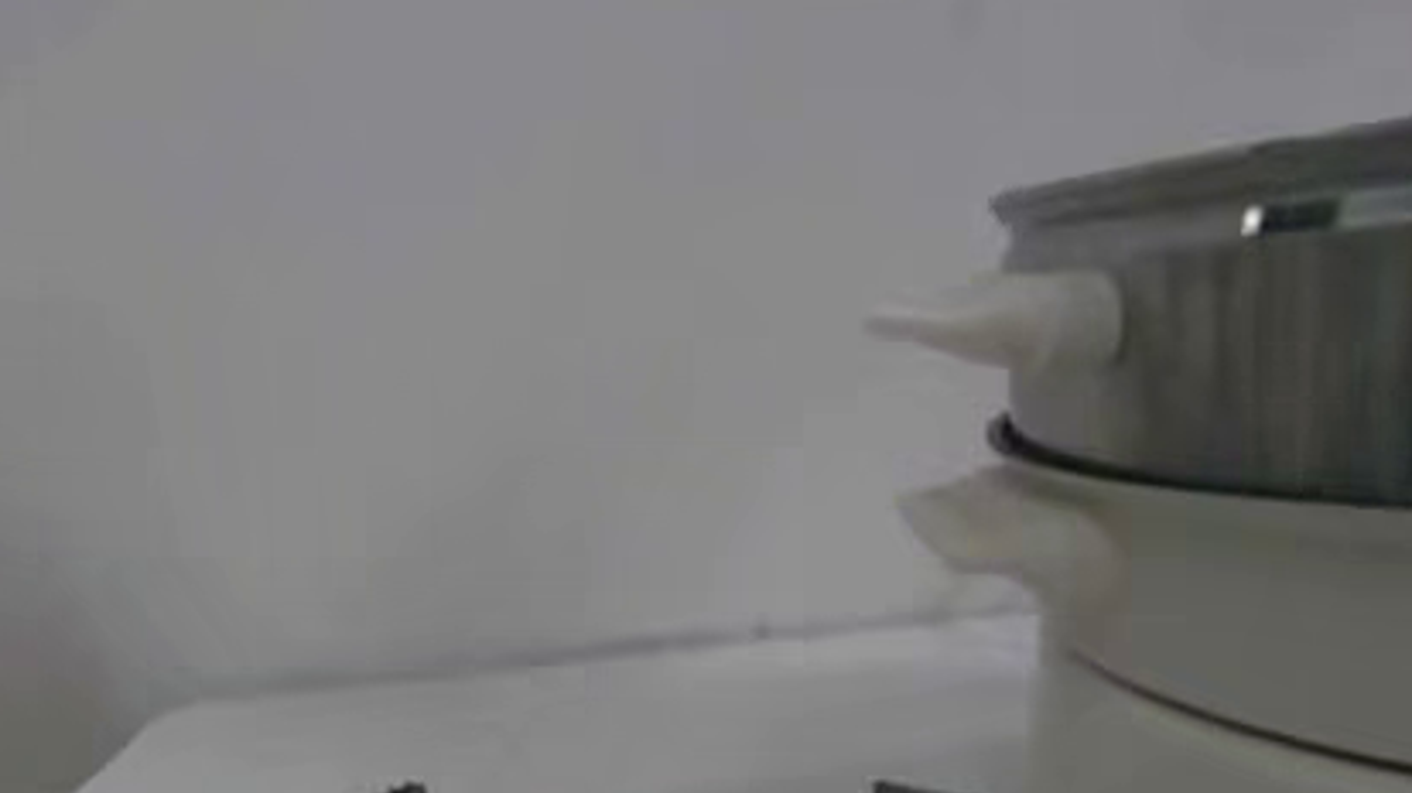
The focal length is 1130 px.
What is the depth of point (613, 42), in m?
0.580
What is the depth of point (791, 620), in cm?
65.1
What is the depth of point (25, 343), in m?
0.620
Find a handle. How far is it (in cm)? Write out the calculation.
Pixel: (1030, 323)
Edges: (993, 274), (996, 363)
Size in pixels = √((996 − 993)² + (363 − 274)²) = 89 px
Physical size ≈ 2.4 cm
Distance = focal length × physical size ÷ size in pixels = 1130 × 2.4 ÷ 89 = 30.5 cm
